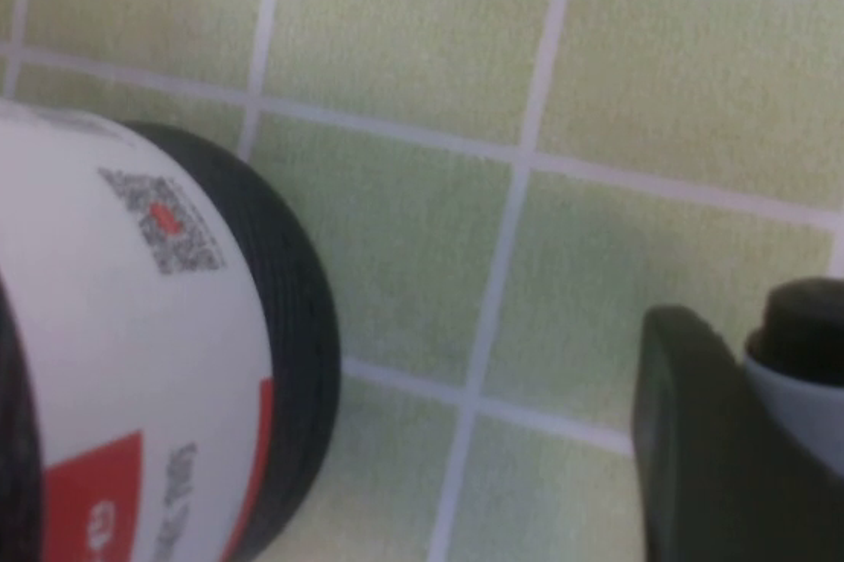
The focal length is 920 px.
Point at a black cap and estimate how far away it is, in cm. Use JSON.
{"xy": [832, 332], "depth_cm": 10.2}
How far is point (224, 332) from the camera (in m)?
0.121
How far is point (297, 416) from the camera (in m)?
0.143
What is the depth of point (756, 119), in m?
0.144
